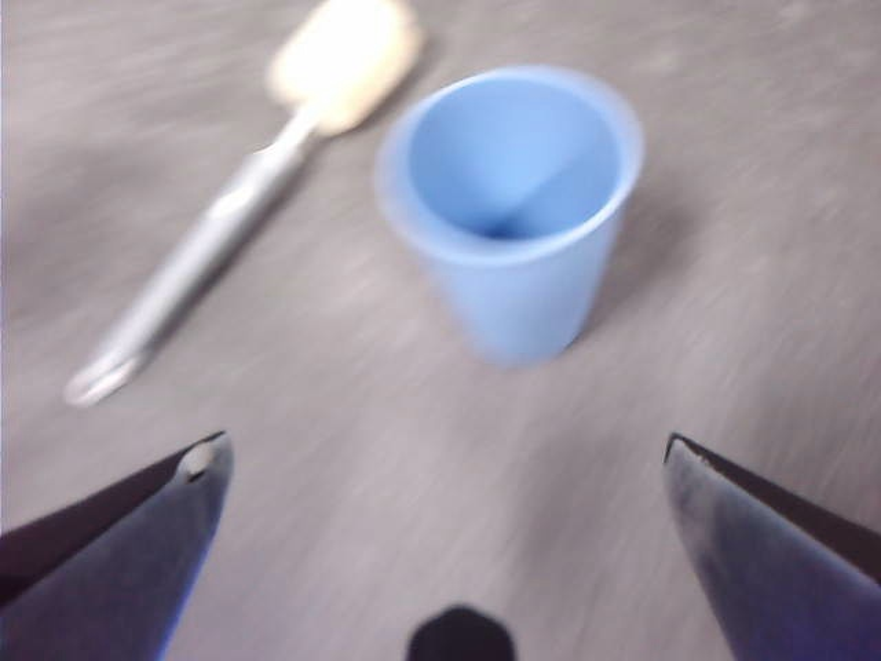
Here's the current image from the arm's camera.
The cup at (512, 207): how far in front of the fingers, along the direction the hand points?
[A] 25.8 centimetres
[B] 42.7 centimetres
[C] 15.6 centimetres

C

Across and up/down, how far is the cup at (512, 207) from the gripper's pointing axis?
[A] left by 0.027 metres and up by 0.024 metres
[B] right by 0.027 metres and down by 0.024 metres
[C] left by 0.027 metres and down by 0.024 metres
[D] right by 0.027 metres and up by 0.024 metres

D

